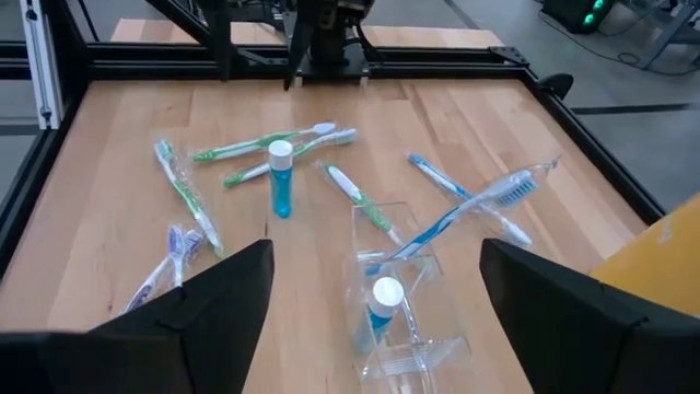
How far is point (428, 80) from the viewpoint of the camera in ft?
2.030

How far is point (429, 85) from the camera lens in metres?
0.609

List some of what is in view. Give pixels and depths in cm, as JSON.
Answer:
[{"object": "small teal bottle", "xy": [384, 301], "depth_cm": 24.7}, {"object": "blue toothbrush", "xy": [457, 210], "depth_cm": 26.2}]

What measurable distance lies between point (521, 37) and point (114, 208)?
10.690ft

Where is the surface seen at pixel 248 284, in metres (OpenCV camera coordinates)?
(-0.024, 0.021, 0.085)

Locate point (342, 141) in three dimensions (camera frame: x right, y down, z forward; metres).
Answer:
(-0.008, -0.072, 0.485)

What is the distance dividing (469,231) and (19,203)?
48.5 cm

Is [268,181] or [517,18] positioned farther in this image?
[517,18]

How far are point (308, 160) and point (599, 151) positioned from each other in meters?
0.431

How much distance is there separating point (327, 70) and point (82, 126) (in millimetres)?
343

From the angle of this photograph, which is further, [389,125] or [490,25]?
[490,25]

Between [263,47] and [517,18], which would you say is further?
[517,18]

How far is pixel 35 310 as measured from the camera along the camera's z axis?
30.2 cm

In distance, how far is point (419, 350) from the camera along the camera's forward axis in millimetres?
321

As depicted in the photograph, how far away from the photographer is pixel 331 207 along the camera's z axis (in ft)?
1.354

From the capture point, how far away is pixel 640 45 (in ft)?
10.014

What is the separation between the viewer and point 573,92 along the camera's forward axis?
2424 millimetres

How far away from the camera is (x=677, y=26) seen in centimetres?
259.1
